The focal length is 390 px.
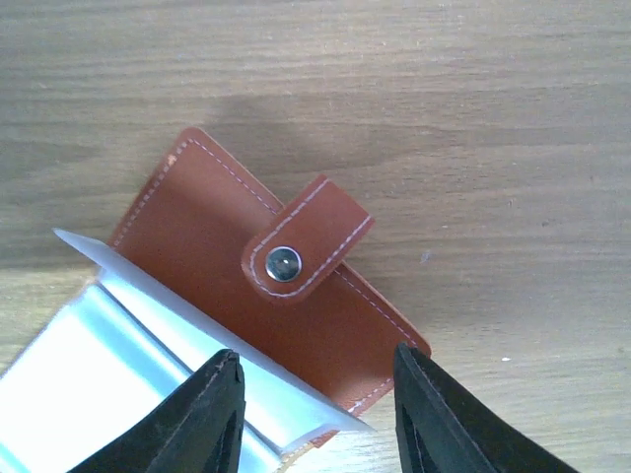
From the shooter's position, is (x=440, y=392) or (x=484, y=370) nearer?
(x=440, y=392)

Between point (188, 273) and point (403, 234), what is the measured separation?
7.8 centimetres

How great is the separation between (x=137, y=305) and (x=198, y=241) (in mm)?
39

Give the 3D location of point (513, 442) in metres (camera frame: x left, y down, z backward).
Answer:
(-0.028, 0.029, -0.054)

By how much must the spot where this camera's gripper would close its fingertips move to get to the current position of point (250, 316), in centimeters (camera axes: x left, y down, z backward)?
(2.2, -0.8, -2.8)

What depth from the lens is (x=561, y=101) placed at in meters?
0.143

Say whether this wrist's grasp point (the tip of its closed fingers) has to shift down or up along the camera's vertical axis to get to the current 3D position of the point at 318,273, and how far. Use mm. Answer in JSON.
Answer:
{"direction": "up", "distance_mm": 23}

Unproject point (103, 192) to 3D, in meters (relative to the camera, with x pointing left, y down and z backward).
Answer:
(0.083, -0.018, -0.149)

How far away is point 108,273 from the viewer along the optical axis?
0.139m

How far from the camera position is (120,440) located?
55 mm

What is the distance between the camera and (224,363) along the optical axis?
0.086 metres

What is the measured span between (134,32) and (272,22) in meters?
0.054

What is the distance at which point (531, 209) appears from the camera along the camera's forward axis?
14.3 cm

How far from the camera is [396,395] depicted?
97 millimetres

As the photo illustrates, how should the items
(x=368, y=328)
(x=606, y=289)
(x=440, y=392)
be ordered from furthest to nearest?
(x=606, y=289) > (x=368, y=328) > (x=440, y=392)

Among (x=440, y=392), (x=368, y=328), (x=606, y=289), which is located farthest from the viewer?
(x=606, y=289)

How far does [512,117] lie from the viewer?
0.471 feet

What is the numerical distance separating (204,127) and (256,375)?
0.093 metres

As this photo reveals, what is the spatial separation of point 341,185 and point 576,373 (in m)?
0.112

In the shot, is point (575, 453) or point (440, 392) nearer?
point (440, 392)

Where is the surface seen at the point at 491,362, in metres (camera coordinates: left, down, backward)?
(-0.065, 0.046, -0.143)

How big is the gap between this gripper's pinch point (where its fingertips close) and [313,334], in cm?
2.7

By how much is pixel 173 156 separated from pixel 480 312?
121mm

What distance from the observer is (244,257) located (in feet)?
0.345

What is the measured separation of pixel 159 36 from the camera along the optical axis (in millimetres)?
148

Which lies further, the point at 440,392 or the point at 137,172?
the point at 137,172

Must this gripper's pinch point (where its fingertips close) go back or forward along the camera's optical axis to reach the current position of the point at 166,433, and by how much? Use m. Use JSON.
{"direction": "back", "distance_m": 0.038}
